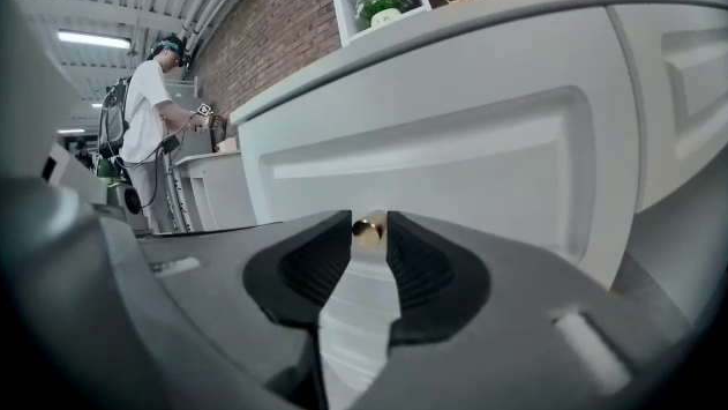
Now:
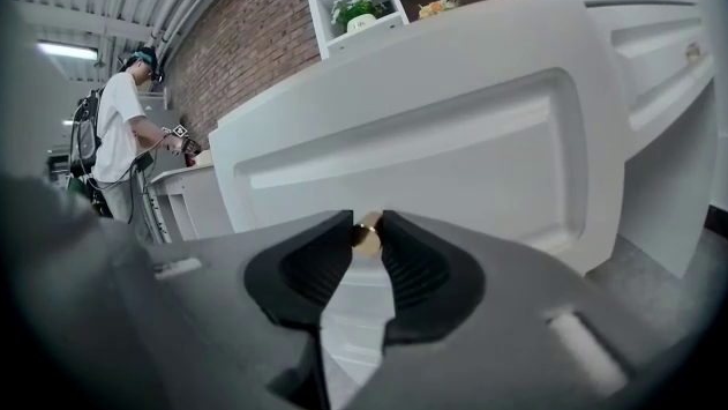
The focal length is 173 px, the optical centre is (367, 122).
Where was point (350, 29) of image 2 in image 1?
[373, 24]
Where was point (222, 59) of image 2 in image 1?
[250, 51]
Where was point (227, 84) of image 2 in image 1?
[255, 76]
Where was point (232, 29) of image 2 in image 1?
[260, 23]
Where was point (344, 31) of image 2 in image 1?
[368, 26]
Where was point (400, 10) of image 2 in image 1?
[426, 5]
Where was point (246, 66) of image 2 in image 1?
[273, 59]
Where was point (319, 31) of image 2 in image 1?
[341, 26]
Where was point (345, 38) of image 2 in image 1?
[366, 34]
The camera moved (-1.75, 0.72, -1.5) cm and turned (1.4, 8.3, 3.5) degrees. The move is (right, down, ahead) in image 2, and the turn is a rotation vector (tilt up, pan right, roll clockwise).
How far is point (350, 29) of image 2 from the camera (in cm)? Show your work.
Same point in image 1: (373, 24)
Lens distortion: too large to triangulate
Estimated depth: about 56.6 cm
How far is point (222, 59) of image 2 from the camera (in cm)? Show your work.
Same point in image 1: (250, 51)
Lens distortion: too large to triangulate
Estimated depth: about 117.5 cm
